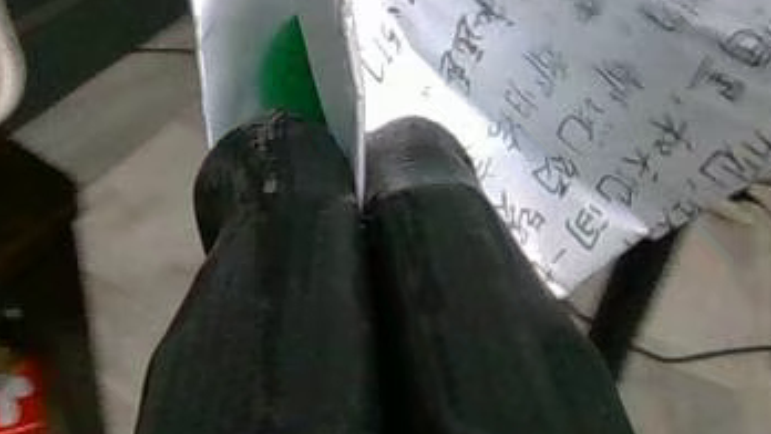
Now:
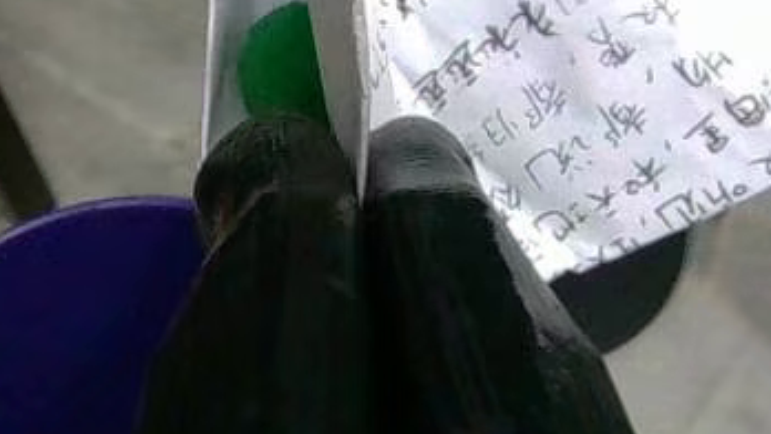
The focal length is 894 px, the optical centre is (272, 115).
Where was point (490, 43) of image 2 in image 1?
moved
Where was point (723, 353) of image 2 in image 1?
out of view
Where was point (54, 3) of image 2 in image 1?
[123, 328]
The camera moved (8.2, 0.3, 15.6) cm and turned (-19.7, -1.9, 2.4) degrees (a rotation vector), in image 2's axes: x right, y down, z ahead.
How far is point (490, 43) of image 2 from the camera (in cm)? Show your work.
Match in image 1: it moved, so can't triangulate
Estimated depth ≈ 11.4 cm
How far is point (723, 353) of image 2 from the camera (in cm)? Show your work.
Match in image 1: out of view, so can't triangulate
Estimated depth ≈ 67.7 cm
